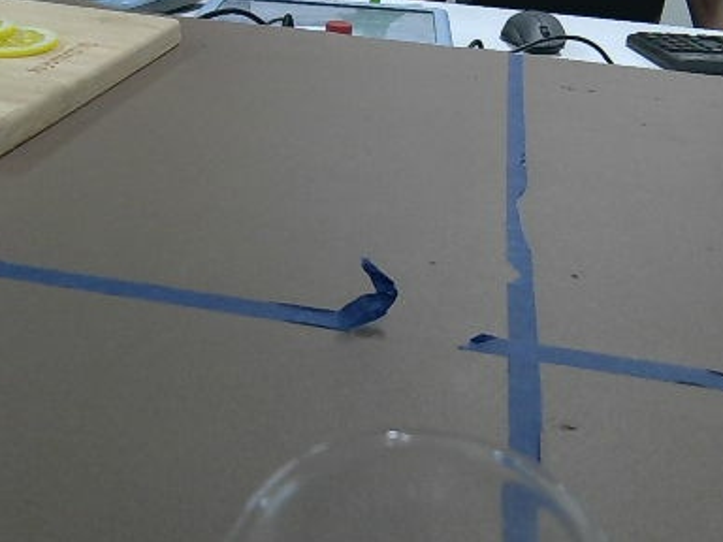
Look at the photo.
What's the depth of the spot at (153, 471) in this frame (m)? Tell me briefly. The spot at (153, 471) has a depth from the camera of 0.230 metres.
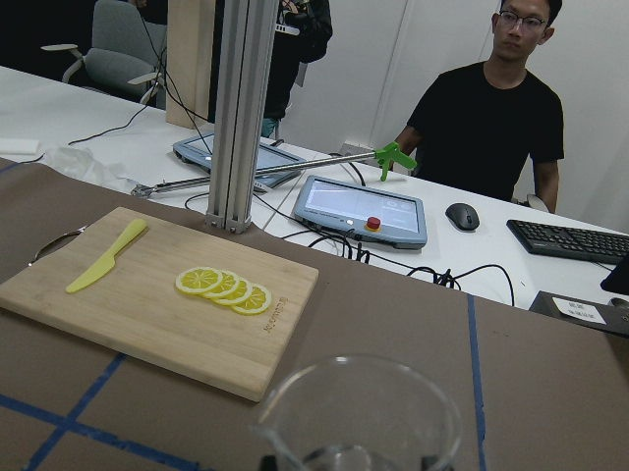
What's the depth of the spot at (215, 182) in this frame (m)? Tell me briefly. The spot at (215, 182) has a depth from the camera of 0.688 metres.
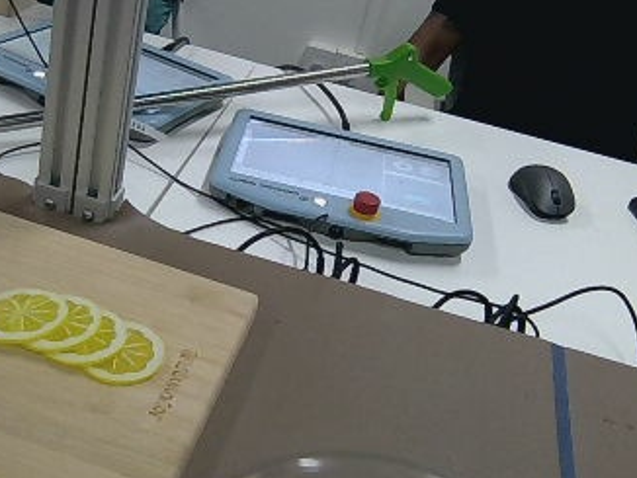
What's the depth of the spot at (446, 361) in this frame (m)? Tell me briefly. The spot at (446, 361) has a depth from the camera of 0.681 metres.
